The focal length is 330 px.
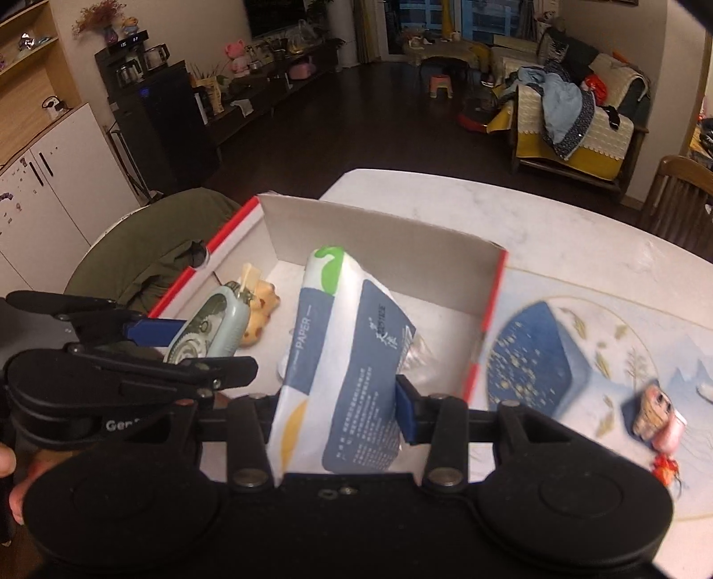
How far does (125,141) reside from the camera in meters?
1.61

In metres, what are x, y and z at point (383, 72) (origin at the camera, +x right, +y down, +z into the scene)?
(0.404, -2.818, 3.297)

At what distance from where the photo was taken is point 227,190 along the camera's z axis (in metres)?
1.95

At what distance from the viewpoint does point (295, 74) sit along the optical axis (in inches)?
111.98

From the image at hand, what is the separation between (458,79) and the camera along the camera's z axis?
2749mm

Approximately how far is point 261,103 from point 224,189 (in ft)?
3.46

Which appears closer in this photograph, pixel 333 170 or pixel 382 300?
pixel 382 300

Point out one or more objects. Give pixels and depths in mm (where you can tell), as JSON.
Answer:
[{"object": "white bench", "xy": [580, 241], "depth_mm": 409}, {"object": "tissue pack", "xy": [343, 378], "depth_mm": 116}, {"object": "small figure keychain", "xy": [659, 412]}]

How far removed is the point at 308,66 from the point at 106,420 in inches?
150.66

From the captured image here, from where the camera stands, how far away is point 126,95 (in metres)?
1.34

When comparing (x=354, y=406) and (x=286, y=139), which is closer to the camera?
(x=354, y=406)

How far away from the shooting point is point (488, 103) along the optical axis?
209.1 centimetres

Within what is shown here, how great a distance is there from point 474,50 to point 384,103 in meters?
1.61

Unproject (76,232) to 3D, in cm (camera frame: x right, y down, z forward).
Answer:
(-142.6, -37.9, 126.9)

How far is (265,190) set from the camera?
6.176 ft

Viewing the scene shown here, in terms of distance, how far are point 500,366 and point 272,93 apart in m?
3.07

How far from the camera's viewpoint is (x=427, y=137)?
2080 millimetres

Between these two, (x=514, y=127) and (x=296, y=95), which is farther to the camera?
(x=296, y=95)
